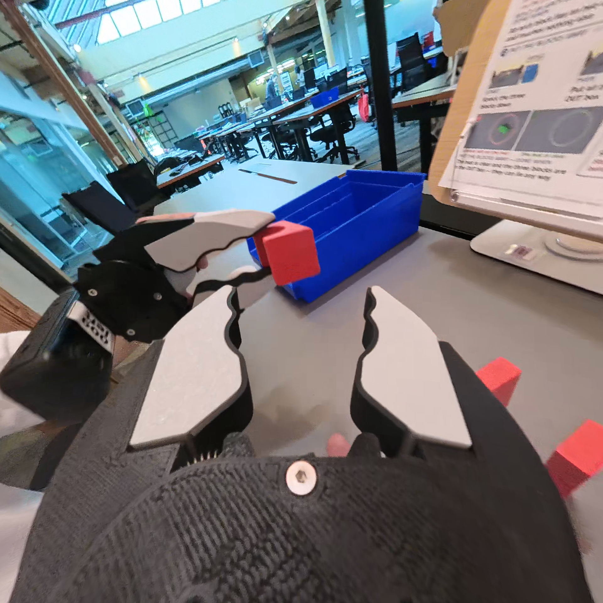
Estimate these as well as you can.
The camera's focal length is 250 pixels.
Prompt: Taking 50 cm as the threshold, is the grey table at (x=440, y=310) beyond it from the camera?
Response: nope

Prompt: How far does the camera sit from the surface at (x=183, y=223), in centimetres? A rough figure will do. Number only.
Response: 17

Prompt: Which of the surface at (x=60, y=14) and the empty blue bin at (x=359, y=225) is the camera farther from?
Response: surface at (x=60, y=14)

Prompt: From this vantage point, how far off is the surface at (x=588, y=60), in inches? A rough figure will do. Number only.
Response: 9

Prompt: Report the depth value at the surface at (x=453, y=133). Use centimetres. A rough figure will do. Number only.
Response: 34

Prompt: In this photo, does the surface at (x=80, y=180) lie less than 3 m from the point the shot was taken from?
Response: nope

